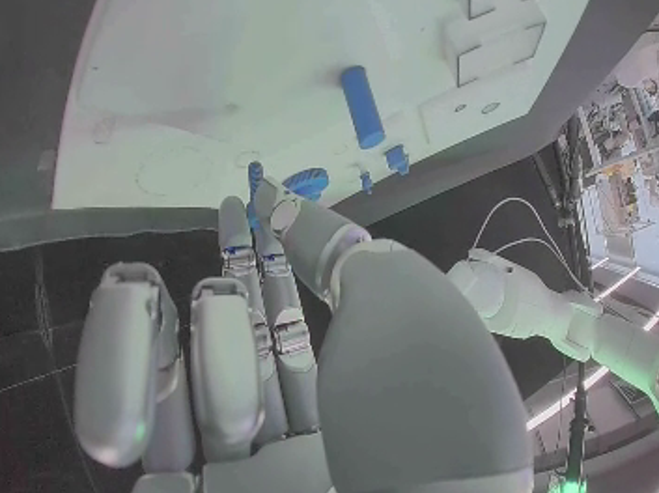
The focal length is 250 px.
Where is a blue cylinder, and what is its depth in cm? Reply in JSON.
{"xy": [368, 126], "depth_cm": 12.9}
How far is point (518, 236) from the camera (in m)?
0.649
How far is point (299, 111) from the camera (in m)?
0.171
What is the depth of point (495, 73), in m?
0.169
